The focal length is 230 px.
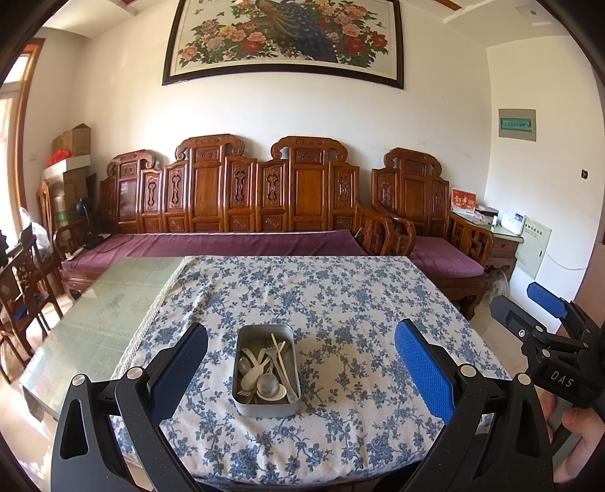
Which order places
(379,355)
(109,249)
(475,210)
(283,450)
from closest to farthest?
(283,450) → (379,355) → (109,249) → (475,210)

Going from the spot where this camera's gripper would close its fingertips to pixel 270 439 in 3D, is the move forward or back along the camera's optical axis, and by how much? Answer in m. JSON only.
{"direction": "forward", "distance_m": 0.182}

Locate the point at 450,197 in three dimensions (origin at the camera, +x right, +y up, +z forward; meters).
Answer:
(1.246, 0.505, 1.616)

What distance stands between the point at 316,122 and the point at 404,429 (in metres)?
1.677

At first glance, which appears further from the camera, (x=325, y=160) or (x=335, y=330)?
(x=325, y=160)

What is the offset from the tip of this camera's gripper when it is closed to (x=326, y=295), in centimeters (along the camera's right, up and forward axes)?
(7.6, -8.5, 59.8)

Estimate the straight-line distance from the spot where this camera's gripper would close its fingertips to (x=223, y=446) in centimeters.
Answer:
35.6

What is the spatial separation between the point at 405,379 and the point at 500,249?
5.026 feet

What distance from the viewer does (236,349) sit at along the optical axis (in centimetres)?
44.8

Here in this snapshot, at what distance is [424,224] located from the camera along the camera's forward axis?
64.06 inches

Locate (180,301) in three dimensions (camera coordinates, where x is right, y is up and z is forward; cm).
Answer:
(-37.9, -13.6, 64.6)

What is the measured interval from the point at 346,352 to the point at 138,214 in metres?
1.752

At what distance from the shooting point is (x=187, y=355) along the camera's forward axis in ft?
0.294

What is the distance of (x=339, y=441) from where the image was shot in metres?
0.312

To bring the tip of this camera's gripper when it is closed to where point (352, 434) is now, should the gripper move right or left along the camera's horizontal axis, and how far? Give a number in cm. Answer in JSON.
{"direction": "right", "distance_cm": 9.2}

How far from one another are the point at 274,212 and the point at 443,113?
1.624 metres

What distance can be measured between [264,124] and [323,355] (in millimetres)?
1487

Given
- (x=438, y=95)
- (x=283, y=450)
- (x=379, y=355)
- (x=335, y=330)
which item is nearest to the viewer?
(x=283, y=450)

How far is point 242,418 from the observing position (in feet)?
1.127

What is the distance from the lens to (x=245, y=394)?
380 mm

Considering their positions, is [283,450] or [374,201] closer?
[283,450]

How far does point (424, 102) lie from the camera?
1.350 m

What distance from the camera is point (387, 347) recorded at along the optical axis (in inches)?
20.63

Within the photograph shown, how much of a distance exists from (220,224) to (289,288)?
0.993 m

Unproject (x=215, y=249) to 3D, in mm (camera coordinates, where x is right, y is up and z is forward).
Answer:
(-496, 48, 1264)

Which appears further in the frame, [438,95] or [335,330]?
[438,95]

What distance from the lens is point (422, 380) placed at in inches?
3.11
